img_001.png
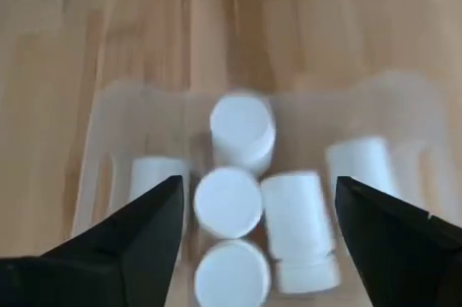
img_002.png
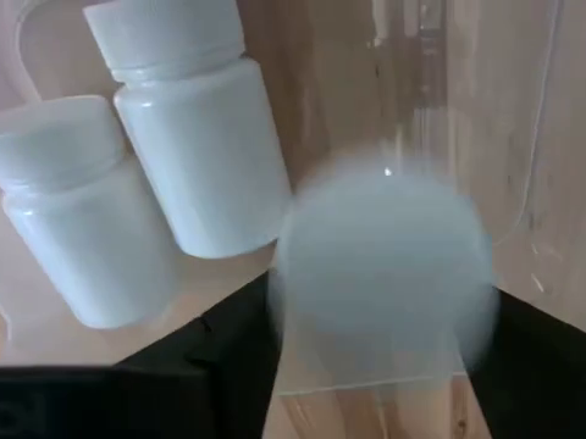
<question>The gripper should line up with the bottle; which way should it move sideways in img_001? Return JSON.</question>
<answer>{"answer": "right"}</answer>
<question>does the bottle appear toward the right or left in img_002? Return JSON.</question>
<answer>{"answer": "left"}</answer>
